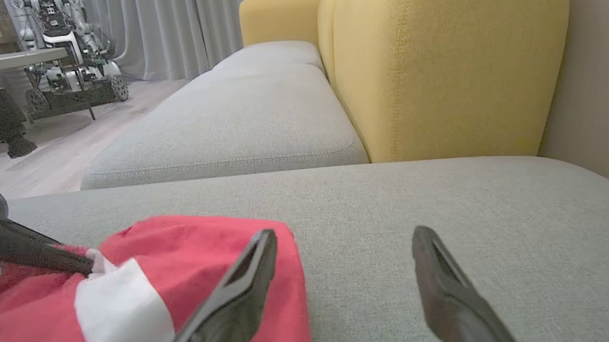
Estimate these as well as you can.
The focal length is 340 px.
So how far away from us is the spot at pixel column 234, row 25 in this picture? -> It's about 3507 millimetres away.
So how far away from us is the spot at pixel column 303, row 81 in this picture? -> It's about 1107 millimetres away.
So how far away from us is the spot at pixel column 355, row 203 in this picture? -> It's about 375 millimetres away.
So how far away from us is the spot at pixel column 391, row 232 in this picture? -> It's about 318 millimetres away.
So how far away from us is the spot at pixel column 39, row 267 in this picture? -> It's about 239 millimetres away.
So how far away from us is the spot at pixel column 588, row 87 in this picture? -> It's about 473 millimetres away.
